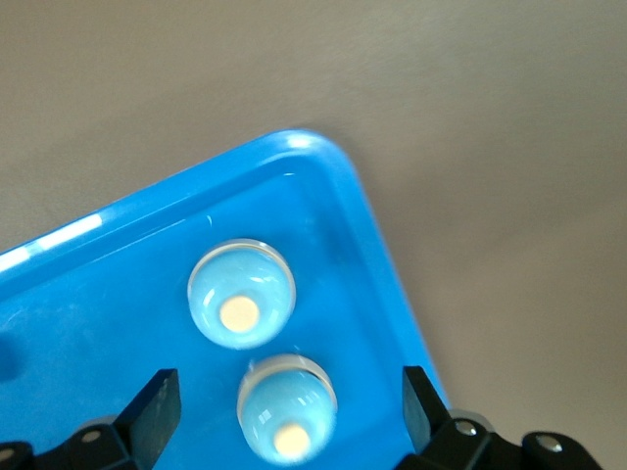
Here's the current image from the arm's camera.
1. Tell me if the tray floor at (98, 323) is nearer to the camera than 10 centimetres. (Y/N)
N
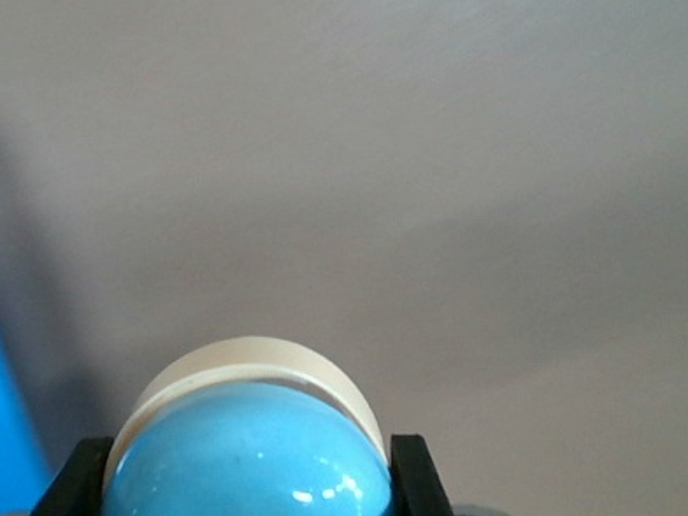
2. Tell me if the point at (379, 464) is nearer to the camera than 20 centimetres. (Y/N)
Y
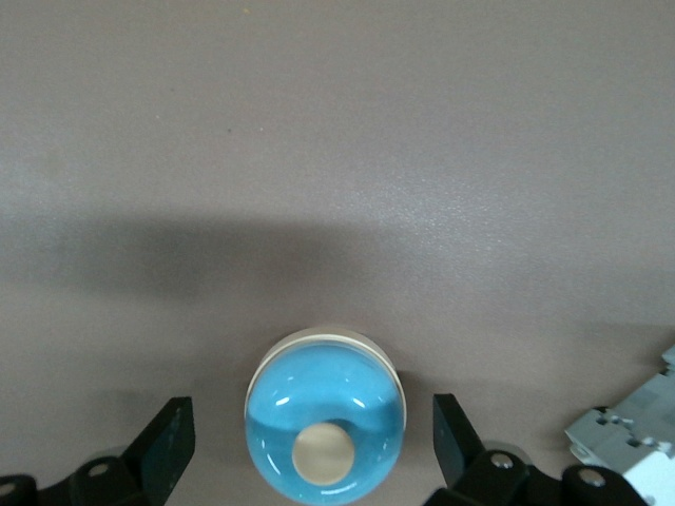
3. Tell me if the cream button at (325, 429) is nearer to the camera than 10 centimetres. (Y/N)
N
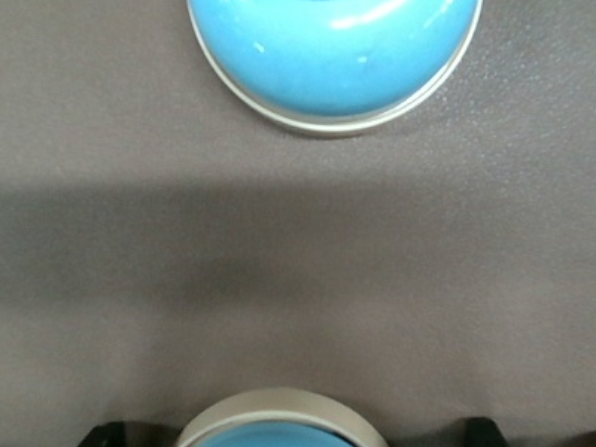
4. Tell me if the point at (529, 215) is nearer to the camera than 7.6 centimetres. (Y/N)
N
